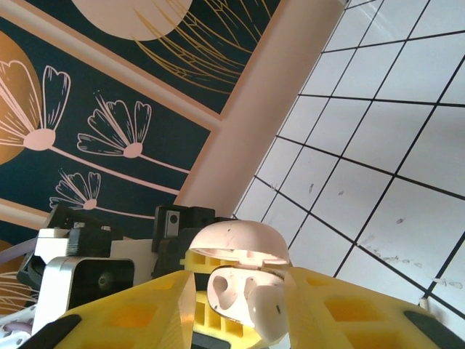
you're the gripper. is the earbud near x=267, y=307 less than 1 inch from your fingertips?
yes
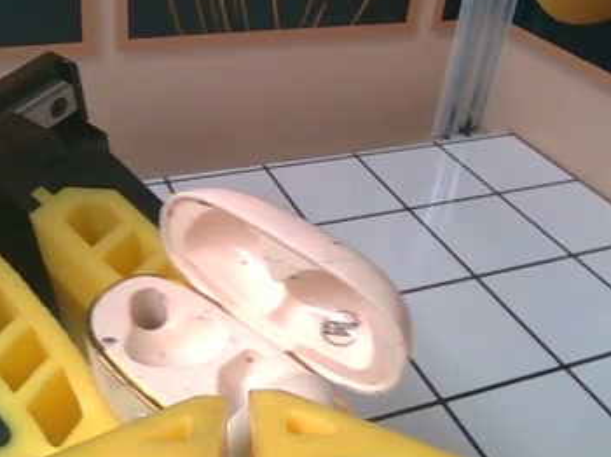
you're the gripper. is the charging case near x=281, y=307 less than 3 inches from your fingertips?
yes
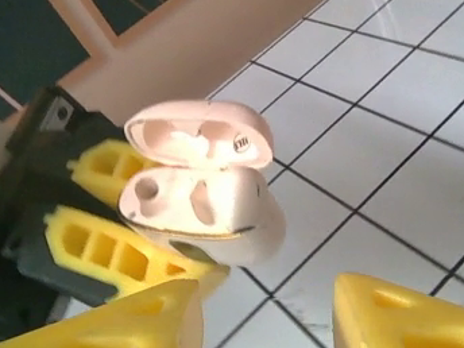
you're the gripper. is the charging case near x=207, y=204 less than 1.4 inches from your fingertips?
no
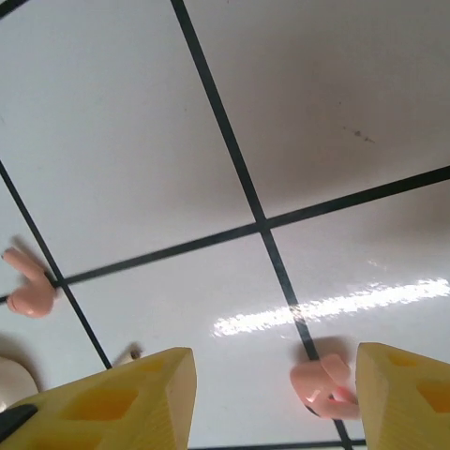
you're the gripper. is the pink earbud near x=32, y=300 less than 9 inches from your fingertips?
yes
